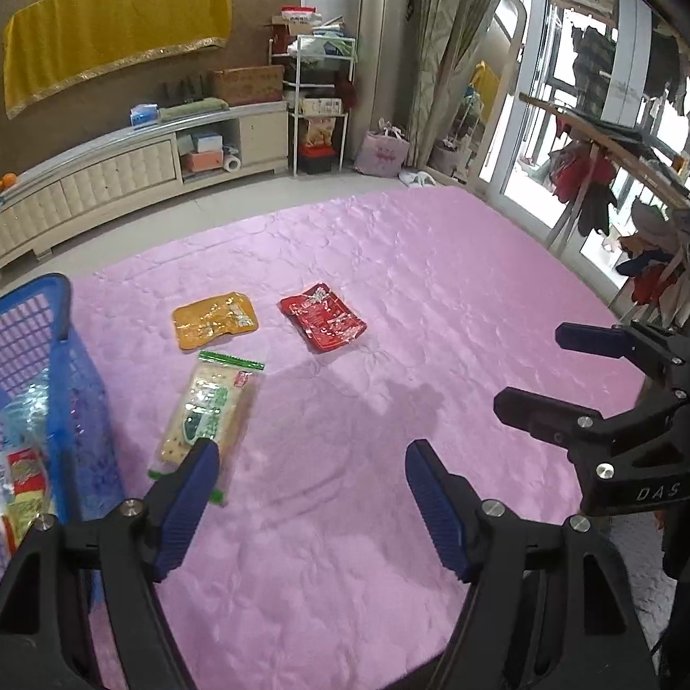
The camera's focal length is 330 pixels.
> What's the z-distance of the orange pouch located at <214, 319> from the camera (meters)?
~0.333 meters
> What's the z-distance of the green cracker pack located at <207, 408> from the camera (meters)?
~0.261 meters
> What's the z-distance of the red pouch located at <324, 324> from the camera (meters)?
~0.332 meters
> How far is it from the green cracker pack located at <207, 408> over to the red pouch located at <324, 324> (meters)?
~0.145 meters
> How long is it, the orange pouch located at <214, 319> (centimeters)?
~8.9 centimeters
